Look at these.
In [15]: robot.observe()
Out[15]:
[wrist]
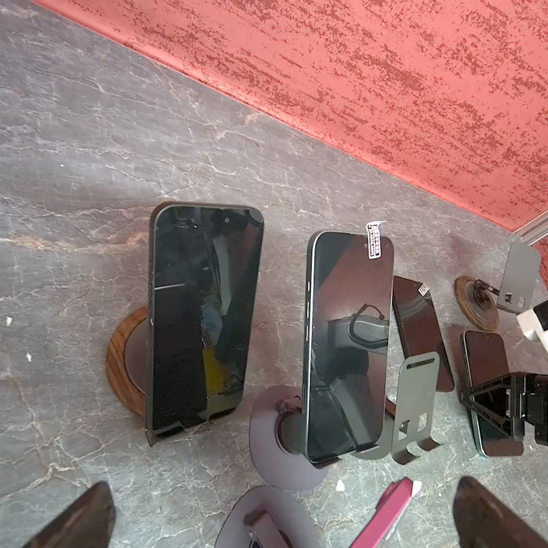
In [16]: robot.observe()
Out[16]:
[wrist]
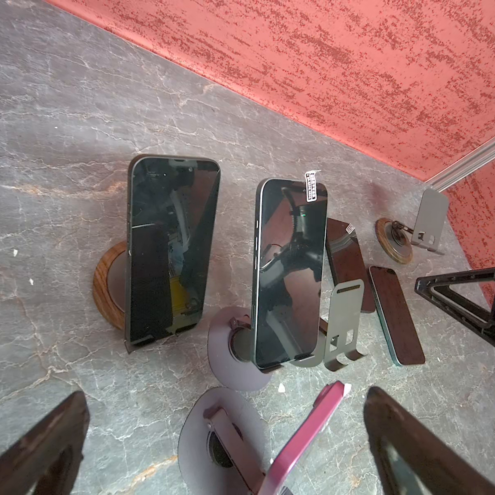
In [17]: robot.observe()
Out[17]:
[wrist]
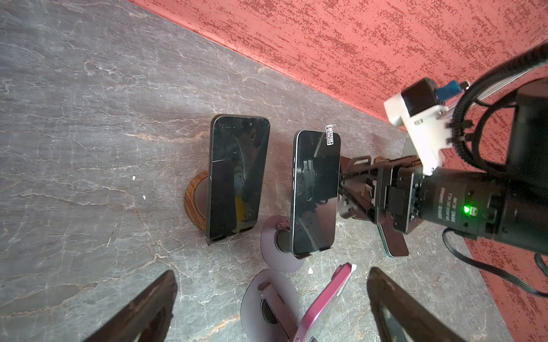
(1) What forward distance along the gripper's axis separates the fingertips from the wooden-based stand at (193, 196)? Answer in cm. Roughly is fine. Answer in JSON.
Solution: {"estimate_cm": 17}
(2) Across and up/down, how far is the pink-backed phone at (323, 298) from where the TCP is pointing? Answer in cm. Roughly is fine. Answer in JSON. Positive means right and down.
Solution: {"right_cm": 4, "down_cm": 6}
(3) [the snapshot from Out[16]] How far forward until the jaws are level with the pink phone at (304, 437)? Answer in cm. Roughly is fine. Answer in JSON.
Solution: {"estimate_cm": 2}
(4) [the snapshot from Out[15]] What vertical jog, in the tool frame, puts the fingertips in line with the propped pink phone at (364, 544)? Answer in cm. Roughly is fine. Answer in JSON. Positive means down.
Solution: {"down_cm": 6}
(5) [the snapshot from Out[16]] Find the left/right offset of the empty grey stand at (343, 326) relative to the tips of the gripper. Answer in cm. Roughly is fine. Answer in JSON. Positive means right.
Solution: {"right_cm": 12}
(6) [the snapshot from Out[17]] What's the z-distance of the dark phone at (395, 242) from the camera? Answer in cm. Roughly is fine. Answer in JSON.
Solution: {"estimate_cm": 43}
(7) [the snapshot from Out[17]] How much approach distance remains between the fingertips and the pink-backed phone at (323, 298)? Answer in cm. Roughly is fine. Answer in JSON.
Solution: {"estimate_cm": 3}
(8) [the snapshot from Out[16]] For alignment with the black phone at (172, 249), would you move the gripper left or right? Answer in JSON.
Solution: {"estimate": "left"}
